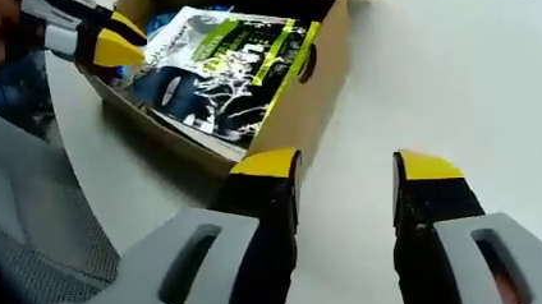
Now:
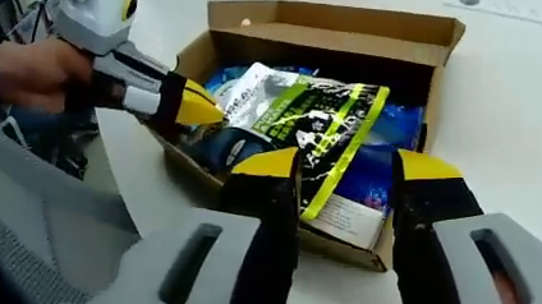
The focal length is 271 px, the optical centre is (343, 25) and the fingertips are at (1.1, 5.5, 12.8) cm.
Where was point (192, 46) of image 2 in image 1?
out of view
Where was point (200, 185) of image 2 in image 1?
[134, 127]
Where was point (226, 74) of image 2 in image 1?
[159, 21]
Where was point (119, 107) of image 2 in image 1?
[44, 49]
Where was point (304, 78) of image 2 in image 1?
[234, 16]
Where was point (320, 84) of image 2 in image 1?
[251, 21]
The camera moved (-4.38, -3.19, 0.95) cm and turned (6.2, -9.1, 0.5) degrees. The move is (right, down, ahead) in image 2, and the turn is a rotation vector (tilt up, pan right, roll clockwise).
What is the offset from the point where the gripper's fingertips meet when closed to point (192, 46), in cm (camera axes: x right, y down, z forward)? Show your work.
In image 1: out of view, so can't triangulate
Depth by eye ≈ 30.4 cm
Right of the camera ≈ -19.2 cm
Down from the camera ≈ 2.7 cm
From the fingertips = (right, down, depth) − fingertips = (-19.2, 2.7, 30.4) − (1.1, 5.5, 12.8) = (-20.3, -2.8, 17.6) cm
Between the fingers? no
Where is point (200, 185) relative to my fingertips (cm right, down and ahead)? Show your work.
In image 1: (134, 127)
Lens distortion: too large to triangulate
Depth by eye ≈ 22.0 cm
Right of the camera ≈ -15.2 cm
Down from the camera ≈ 17.0 cm
From the fingertips = (right, down, depth) − fingertips = (-15.2, 17.0, 22.0) − (1.1, 5.5, 12.8) = (-16.3, 11.5, 9.2) cm
Between the fingers? no
